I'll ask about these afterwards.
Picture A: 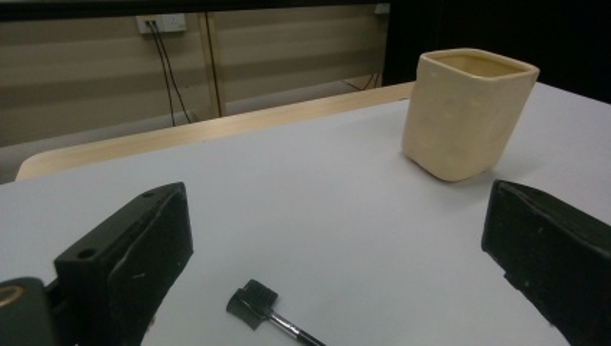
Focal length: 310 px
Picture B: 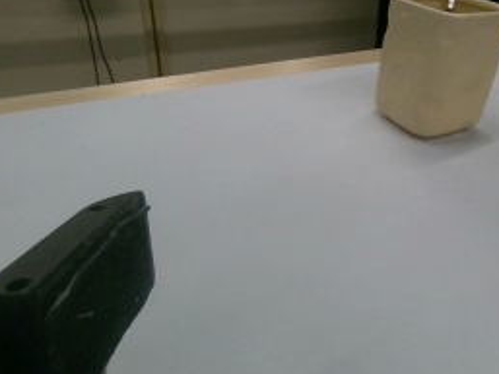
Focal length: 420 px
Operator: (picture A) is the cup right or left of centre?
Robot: right
